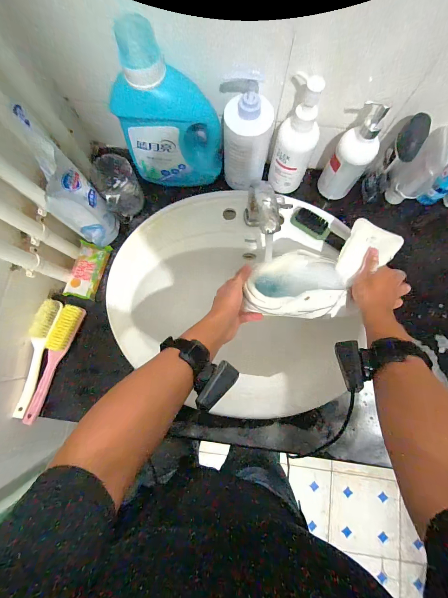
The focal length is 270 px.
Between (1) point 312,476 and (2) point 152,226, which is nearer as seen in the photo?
(2) point 152,226

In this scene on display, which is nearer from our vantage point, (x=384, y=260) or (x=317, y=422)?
(x=384, y=260)

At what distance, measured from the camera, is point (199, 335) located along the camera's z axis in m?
0.394

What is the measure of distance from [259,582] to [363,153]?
0.623 metres

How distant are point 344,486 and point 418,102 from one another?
1.336 meters

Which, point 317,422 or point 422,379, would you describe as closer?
point 422,379

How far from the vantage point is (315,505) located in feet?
3.830

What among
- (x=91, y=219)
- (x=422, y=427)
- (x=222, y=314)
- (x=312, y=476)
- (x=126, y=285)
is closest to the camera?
(x=422, y=427)

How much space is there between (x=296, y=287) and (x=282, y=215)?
0.553ft

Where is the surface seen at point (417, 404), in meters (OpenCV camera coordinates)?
(0.224, 0.122, 0.311)

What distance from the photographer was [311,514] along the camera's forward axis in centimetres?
115.5

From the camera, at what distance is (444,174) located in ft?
1.634

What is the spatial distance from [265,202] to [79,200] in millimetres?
305

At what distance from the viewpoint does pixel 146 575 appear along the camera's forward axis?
27.5 cm

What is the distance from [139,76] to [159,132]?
83 millimetres

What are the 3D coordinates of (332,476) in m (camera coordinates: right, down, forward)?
(0.471, 0.773, 1.174)

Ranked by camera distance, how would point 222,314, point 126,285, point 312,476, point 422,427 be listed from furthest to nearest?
point 312,476 > point 126,285 > point 222,314 > point 422,427

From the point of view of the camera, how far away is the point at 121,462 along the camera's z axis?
0.897 ft

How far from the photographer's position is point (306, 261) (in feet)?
1.602

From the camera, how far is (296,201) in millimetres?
564

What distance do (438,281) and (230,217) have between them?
17.54 inches

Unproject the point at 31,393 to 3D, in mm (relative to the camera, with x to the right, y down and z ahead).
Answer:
(-359, 176, 502)

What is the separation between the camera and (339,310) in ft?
1.605
